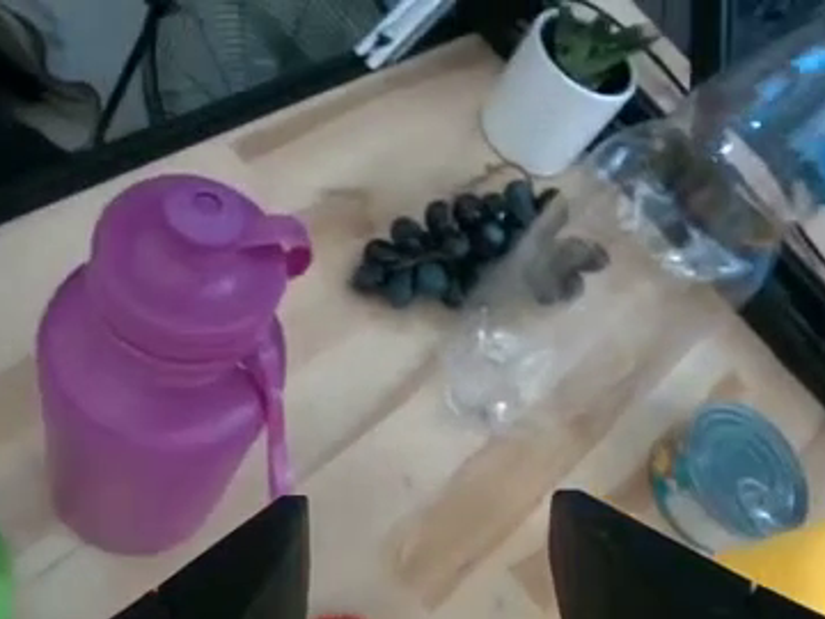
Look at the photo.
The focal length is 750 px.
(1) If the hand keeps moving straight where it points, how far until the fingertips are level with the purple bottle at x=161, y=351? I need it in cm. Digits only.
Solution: 8.1
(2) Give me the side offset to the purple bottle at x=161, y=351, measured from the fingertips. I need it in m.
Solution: 0.063 left
